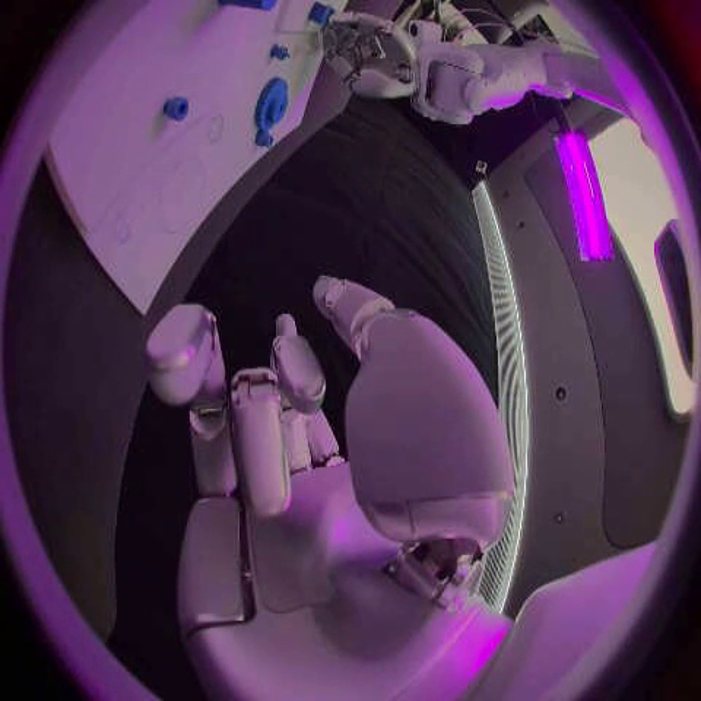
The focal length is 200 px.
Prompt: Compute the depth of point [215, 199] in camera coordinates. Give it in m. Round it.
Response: 0.2 meters

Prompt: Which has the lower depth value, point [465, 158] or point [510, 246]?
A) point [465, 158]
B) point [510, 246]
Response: B)

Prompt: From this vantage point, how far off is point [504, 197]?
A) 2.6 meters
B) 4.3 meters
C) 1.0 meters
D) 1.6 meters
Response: D)

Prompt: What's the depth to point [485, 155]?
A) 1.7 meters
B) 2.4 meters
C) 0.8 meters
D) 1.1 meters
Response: A)

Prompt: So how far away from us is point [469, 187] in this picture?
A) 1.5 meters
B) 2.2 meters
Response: B)

